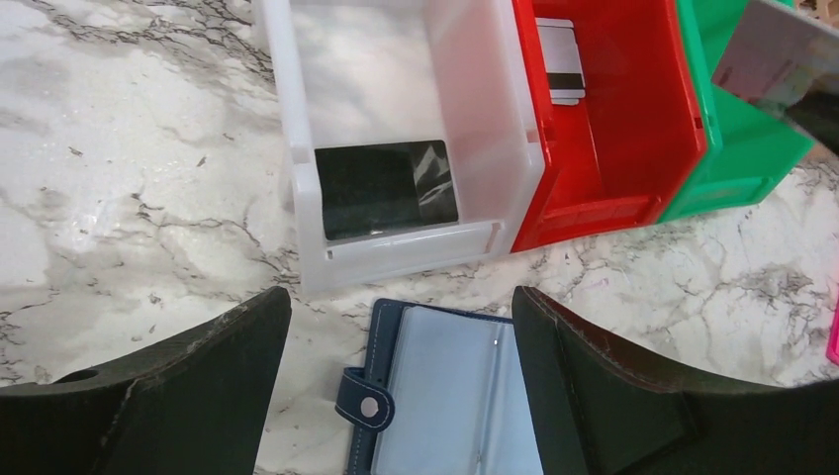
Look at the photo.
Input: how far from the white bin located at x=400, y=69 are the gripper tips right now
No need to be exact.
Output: Approximately 18 cm.
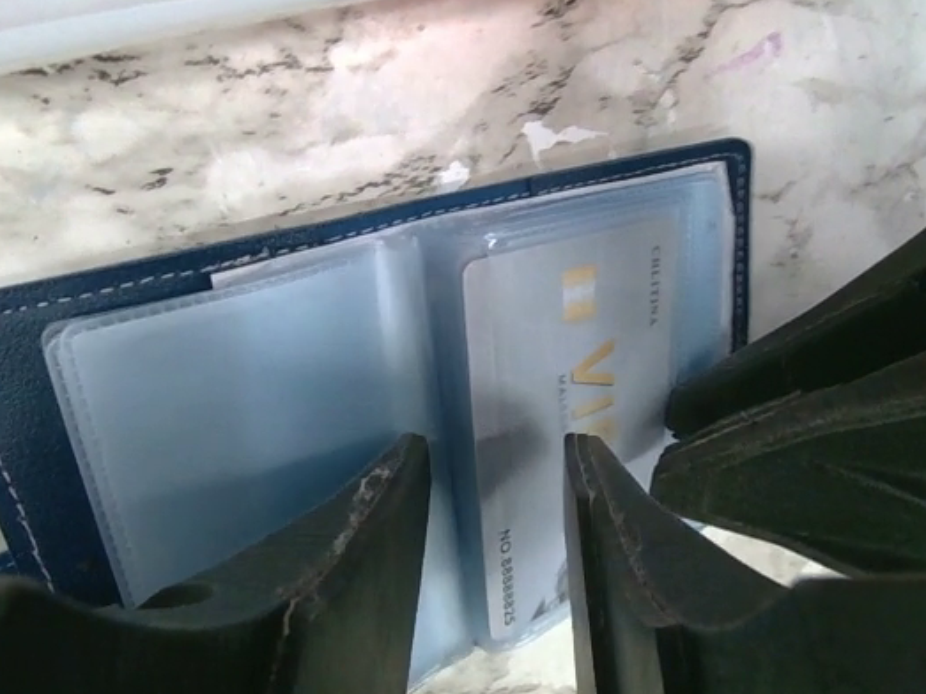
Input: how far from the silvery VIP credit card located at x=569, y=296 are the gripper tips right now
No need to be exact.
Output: Approximately 3 cm.
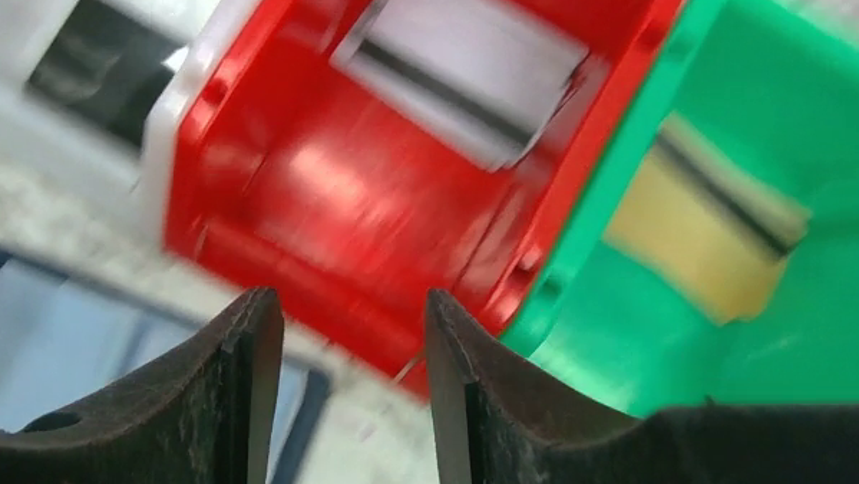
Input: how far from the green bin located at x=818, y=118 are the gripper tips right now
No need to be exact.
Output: Approximately 20 cm.
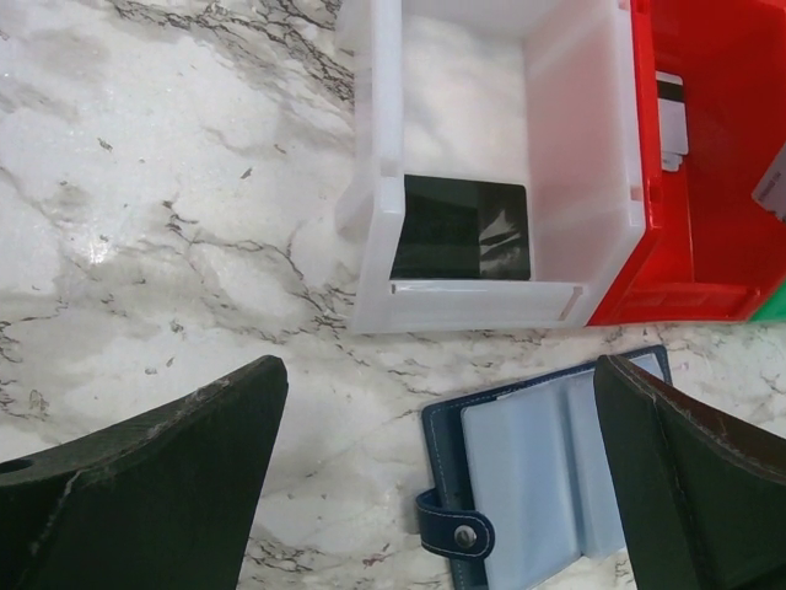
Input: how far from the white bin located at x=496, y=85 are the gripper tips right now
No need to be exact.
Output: Approximately 21 cm.
